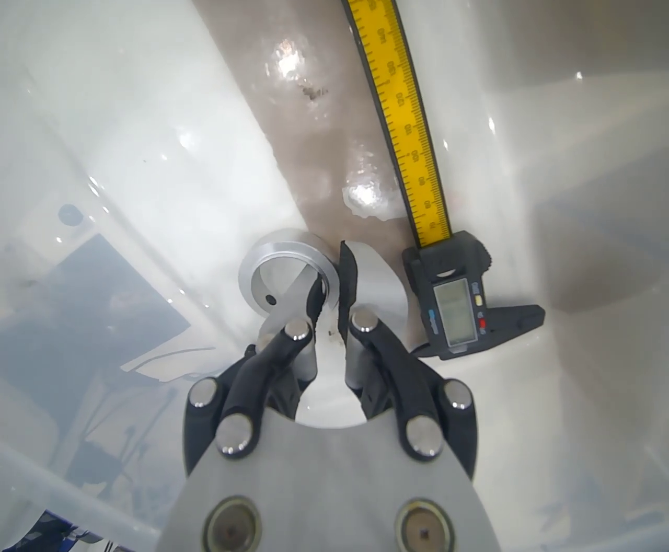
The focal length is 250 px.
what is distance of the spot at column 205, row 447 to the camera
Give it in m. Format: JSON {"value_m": 0.060}
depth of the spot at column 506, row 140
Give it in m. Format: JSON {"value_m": 0.093}
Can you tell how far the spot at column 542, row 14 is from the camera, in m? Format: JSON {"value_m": 0.073}
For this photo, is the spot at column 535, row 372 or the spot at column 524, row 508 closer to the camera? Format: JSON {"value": "spot at column 535, row 372"}
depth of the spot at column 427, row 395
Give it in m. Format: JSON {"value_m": 0.066}
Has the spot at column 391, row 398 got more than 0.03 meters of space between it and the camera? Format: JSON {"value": true}
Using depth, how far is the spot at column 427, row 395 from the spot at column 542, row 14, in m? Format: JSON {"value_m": 0.127}
